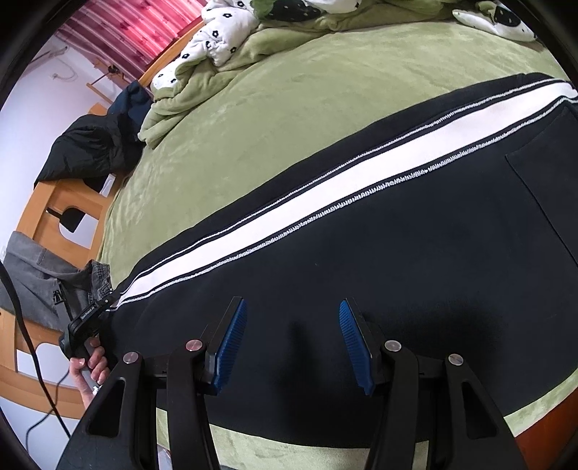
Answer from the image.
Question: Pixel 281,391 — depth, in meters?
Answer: around 0.158 m

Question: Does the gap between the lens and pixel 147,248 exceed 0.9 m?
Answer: no

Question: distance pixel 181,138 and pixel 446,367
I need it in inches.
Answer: around 27.7 in

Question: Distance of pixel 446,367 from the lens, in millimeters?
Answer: around 61 mm

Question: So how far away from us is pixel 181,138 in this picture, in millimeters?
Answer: around 530 mm

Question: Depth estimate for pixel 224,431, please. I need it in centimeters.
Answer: around 17.0 cm

